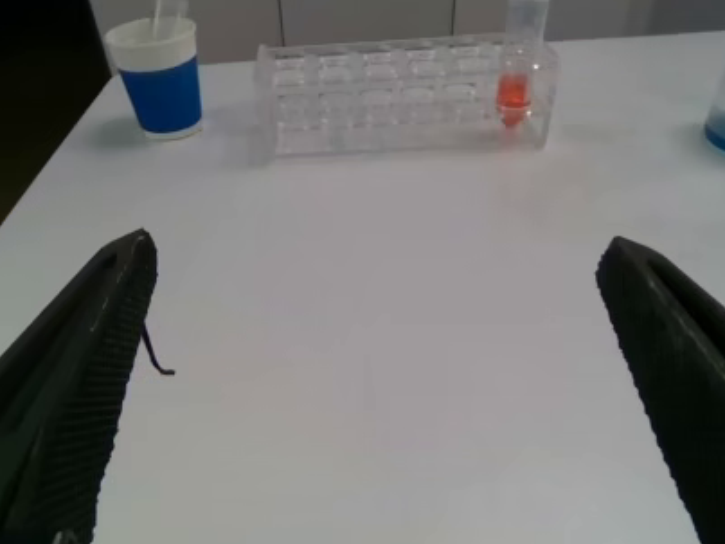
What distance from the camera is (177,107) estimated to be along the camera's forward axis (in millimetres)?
508

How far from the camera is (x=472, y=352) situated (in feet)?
1.06

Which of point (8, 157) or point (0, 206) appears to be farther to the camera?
point (8, 157)

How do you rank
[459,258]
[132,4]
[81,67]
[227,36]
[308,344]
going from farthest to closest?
[81,67] → [227,36] → [132,4] → [459,258] → [308,344]

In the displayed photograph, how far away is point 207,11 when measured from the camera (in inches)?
49.80

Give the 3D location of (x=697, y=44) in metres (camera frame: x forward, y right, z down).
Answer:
(0.654, 0.362, -0.247)

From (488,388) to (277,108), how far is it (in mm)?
281

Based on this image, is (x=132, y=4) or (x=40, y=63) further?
(x=40, y=63)

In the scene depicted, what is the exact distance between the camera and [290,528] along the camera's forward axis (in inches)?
9.83

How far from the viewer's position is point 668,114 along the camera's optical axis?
53.2cm

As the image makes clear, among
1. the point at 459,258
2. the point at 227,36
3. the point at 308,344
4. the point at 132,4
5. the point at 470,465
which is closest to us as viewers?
the point at 470,465

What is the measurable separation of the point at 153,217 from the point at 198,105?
0.15 m

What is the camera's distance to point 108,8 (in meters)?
1.19

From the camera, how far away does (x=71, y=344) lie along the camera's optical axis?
8.5cm

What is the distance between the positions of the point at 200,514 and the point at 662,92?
547mm

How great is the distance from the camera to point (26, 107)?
2.47 metres

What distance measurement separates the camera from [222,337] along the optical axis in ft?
1.10

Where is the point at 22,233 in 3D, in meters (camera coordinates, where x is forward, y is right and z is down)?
(0.421, -0.257, -0.029)

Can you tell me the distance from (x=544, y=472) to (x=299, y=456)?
0.369 ft

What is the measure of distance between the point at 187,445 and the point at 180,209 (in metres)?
0.21

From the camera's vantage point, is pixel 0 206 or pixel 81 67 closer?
pixel 0 206

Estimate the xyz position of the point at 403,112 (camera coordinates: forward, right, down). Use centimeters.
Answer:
(47.2, 3.3, -12.8)

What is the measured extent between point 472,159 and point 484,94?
51mm
